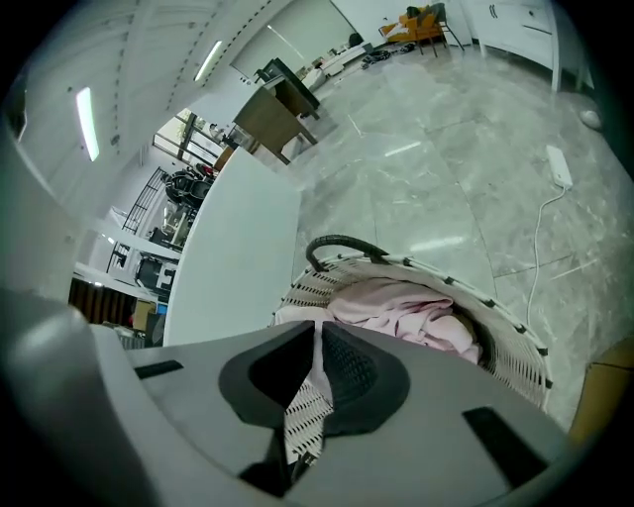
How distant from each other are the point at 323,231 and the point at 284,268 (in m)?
0.308

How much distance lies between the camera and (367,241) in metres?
0.643

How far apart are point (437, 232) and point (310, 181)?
94.9 cm

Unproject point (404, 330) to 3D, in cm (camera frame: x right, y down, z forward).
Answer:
(13.7, 13.3, 20.2)

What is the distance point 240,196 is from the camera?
710mm

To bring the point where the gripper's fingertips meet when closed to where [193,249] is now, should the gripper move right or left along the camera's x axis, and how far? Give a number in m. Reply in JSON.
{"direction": "left", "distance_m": 0.486}

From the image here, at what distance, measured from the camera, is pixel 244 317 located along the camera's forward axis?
0.587m

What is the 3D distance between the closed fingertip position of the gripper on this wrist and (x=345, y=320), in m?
0.182

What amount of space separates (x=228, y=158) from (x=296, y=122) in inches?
130.05

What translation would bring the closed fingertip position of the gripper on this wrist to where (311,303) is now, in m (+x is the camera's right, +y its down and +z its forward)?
(-0.008, 0.072, 0.214)

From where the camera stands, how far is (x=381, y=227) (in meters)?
0.620

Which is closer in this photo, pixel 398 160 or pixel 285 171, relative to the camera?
pixel 398 160

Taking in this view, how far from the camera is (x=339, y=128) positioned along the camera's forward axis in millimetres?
1202

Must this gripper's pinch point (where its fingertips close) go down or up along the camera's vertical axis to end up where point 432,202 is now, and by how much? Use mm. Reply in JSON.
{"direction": "up", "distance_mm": 234}

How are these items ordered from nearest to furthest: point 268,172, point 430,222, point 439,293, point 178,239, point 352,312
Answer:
point 439,293, point 352,312, point 430,222, point 268,172, point 178,239

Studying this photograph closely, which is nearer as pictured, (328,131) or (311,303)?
(311,303)

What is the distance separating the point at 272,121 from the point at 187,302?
1.546m

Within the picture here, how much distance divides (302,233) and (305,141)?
52.46 inches

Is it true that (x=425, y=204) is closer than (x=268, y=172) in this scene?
Yes

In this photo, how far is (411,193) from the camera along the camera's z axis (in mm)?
579

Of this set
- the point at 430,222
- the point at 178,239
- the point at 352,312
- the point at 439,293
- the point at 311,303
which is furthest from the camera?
the point at 178,239

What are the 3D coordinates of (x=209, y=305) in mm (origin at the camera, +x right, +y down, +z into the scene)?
(-426, 229, 491)

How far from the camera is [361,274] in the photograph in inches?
10.82

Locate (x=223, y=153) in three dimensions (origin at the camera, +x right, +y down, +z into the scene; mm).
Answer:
(-2501, -2454, 3187)

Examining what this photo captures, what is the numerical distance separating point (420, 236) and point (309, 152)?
52.36 inches

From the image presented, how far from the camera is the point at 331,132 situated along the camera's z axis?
4.139 feet

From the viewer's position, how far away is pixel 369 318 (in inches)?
9.59
